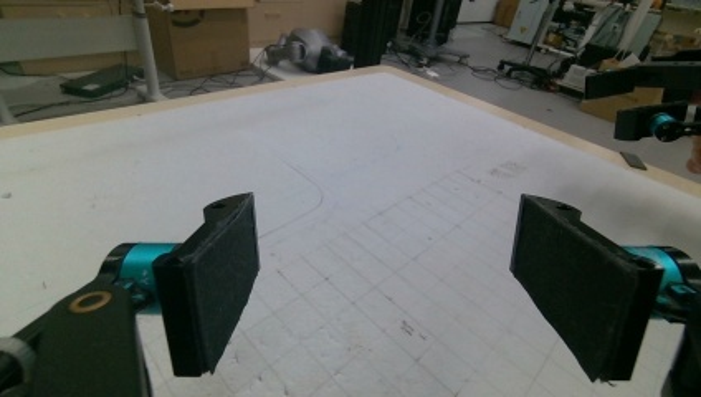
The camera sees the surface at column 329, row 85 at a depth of 20.8 in.
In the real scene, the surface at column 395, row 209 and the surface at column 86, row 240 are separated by 8.6 in, point to point.
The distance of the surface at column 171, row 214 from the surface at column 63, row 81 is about 91.0 in.
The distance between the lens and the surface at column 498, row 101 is 101.9 in.
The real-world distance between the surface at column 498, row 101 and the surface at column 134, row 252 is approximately 111.7 in.
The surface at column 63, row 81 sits 76.5 in from the camera.
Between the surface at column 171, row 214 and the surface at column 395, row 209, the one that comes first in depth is the surface at column 171, row 214.
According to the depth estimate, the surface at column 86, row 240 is 8.9 in from the camera.
